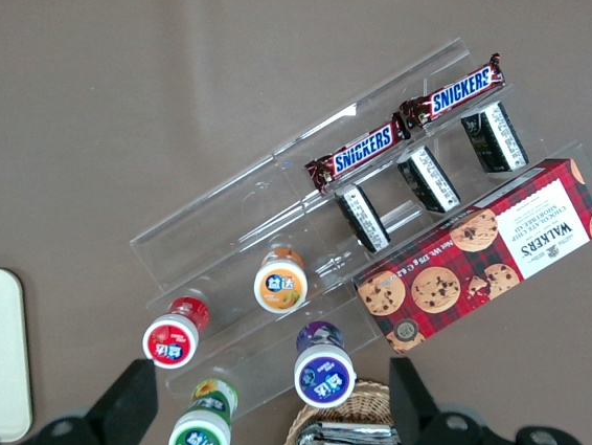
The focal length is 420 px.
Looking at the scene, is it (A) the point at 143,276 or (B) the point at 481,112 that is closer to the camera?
(B) the point at 481,112

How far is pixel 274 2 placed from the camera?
0.55 m

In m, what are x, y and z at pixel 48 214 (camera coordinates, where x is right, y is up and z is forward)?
(-0.341, 0.012, 0.583)

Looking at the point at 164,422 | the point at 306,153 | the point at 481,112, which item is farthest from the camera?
the point at 164,422

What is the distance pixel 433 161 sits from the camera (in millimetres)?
417

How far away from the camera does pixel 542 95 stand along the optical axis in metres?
0.56

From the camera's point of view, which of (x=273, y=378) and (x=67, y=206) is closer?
(x=273, y=378)

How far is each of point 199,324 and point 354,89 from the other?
0.36 m

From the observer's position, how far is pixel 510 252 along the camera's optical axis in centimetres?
41.3

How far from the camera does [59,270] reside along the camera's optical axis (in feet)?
1.95

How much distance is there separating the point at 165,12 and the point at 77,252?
34.9 cm

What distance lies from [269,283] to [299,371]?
0.09m

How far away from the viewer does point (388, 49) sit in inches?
21.79

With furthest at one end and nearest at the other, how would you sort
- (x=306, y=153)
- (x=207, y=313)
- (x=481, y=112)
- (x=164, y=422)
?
(x=164, y=422), (x=306, y=153), (x=207, y=313), (x=481, y=112)

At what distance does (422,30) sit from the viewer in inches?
21.64

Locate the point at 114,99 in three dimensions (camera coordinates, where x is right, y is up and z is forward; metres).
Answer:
(-0.244, 0.165, 0.564)

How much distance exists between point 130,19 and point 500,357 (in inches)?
27.52

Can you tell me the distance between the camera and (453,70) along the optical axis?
55.2 centimetres

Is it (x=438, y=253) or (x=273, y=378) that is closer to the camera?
(x=438, y=253)

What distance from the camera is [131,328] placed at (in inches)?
23.94

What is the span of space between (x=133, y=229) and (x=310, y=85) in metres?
0.32

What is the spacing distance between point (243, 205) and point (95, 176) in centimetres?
20.5

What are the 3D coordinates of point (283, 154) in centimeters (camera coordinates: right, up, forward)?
(-1.6, 9.3, 57.0)
